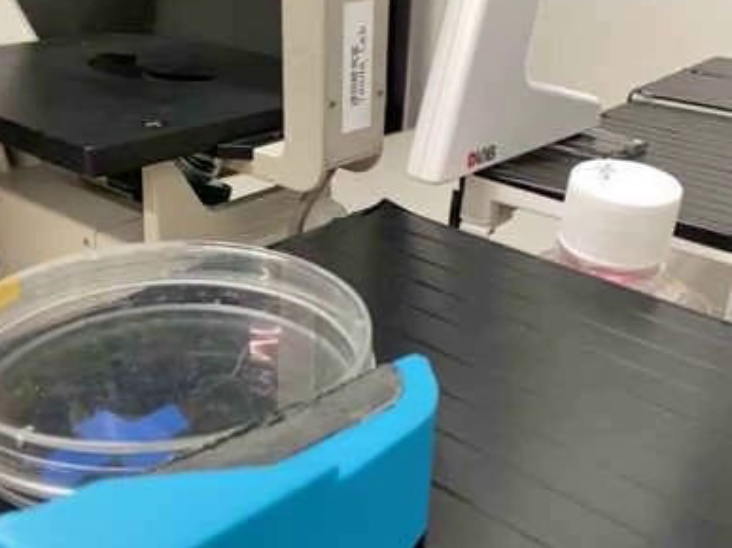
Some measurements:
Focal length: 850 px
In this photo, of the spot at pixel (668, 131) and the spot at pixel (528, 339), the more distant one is the spot at pixel (668, 131).
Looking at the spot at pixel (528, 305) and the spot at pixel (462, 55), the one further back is the spot at pixel (462, 55).
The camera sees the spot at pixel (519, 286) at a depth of 27.4 cm.
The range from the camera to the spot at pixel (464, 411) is 20.5 cm.
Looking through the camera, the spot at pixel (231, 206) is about 40.8 cm away.
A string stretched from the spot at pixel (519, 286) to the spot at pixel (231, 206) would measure 17.9 cm.
